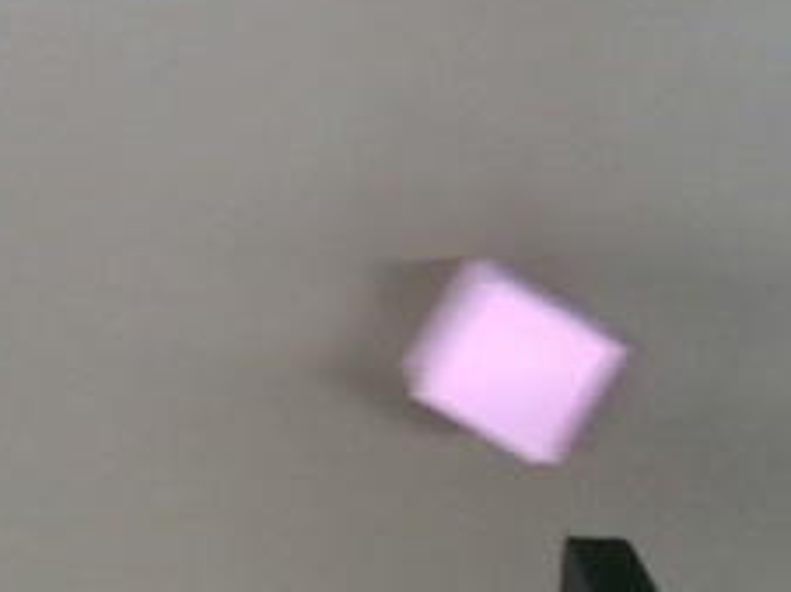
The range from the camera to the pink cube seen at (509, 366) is 58.7 centimetres.
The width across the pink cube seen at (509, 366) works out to 7.8 centimetres.
